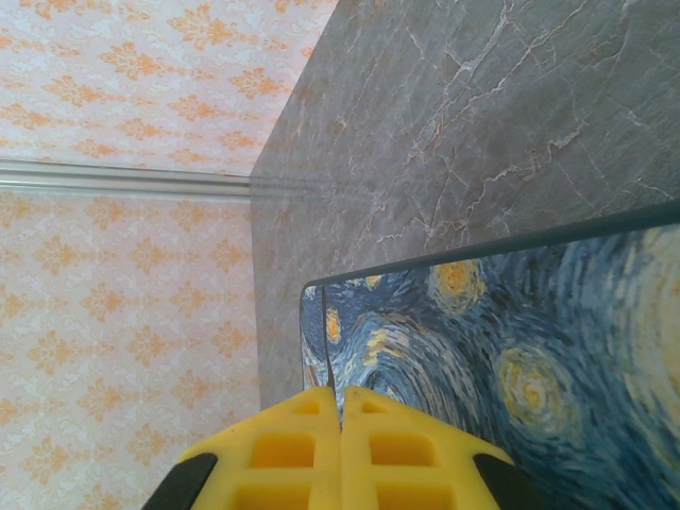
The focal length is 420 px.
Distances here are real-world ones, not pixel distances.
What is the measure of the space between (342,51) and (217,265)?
467 mm

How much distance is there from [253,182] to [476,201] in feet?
1.694

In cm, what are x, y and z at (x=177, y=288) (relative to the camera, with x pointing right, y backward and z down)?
(-26.9, -67.1, 6.0)

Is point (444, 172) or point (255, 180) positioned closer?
point (444, 172)

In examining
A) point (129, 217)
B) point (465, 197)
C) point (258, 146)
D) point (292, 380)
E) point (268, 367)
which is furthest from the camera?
point (129, 217)

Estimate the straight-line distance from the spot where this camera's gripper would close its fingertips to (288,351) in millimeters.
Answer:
389

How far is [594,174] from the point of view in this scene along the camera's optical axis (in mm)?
137

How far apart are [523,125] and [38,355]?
681 mm

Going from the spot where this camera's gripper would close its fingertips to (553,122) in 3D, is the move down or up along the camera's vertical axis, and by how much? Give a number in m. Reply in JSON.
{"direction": "up", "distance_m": 0.082}

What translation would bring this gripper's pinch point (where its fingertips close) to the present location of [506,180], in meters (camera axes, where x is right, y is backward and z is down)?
(0.067, -0.078, -0.065)

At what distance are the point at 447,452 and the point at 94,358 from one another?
2.213ft

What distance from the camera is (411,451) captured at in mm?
73

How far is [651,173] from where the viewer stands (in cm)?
12.0

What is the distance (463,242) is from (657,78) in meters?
0.096

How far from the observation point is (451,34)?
0.204m

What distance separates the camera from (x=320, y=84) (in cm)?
37.4

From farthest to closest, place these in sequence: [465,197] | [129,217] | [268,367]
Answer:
1. [129,217]
2. [268,367]
3. [465,197]

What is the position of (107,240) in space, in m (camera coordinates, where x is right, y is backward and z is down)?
(-0.370, -0.646, -0.017)

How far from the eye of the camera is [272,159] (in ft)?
1.763

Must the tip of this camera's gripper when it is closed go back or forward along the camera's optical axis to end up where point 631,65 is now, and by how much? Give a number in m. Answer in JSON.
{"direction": "forward", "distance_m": 0.032}

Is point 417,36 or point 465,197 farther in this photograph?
point 417,36

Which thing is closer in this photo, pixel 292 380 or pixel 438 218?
pixel 438 218

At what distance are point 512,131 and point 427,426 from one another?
0.136 m

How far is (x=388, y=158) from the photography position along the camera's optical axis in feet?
0.858

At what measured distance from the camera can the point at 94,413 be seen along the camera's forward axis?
591mm

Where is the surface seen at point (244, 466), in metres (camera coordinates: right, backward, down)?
(-0.015, -0.063, 0.033)

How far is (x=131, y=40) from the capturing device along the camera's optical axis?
385mm
